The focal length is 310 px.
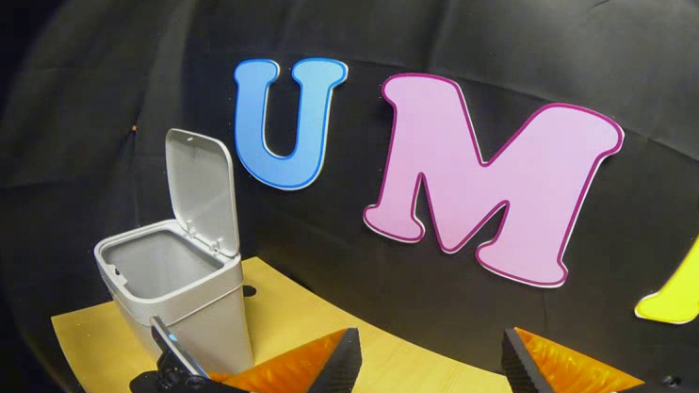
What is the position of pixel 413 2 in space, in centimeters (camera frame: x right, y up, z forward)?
(7.8, 36.5, 38.8)

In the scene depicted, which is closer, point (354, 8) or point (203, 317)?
point (203, 317)

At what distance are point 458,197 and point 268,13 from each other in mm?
622

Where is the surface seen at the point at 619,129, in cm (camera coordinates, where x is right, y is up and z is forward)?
(33.7, 10.6, 25.6)

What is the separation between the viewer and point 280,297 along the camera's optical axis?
29.16 inches

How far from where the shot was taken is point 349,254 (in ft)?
2.00

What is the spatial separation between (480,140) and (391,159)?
14.9cm

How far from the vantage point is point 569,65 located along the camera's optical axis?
28.0 cm

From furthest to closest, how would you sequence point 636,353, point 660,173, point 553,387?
point 636,353 > point 660,173 > point 553,387

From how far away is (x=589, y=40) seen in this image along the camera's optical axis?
252 mm

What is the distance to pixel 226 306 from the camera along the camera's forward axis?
1.395 feet

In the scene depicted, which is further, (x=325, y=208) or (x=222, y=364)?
(x=325, y=208)

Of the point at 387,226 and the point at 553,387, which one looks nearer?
the point at 553,387

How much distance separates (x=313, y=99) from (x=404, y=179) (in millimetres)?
247

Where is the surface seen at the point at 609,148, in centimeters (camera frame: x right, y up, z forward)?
(32.9, 7.7, 27.0)

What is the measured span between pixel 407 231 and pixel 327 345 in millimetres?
387

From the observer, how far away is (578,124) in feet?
0.95

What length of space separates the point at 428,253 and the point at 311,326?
14.48 inches

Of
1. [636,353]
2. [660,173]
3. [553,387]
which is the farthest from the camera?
[636,353]

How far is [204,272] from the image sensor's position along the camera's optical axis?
1.656ft

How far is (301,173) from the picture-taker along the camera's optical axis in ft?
1.98

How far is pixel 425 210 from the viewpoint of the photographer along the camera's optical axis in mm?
463

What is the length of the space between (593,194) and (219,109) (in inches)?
33.50
